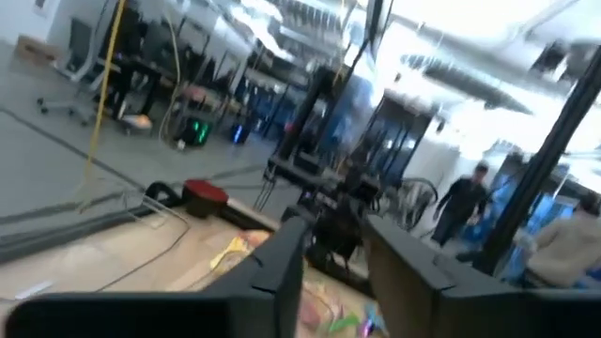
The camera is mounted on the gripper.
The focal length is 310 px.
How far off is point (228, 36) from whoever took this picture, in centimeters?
Approximately 498.7 centimeters.
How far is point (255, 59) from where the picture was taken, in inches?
Approximately 198.8 inches.
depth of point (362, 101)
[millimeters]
Approximately 1303 millimeters.
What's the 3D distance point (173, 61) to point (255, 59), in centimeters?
Approximately 140.1 centimeters.
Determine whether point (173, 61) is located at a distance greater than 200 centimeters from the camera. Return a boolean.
True
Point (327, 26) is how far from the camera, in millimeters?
Approximately 4858 millimeters.
